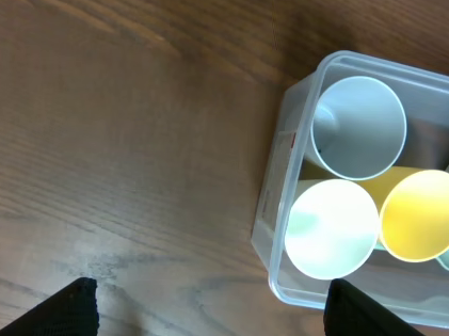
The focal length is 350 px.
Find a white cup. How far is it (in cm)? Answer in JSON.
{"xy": [335, 225], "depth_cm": 26.6}
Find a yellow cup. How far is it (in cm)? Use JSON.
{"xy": [418, 195], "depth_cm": 28.1}
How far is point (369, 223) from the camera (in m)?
0.26
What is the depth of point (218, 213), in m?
0.34
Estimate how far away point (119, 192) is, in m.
0.32
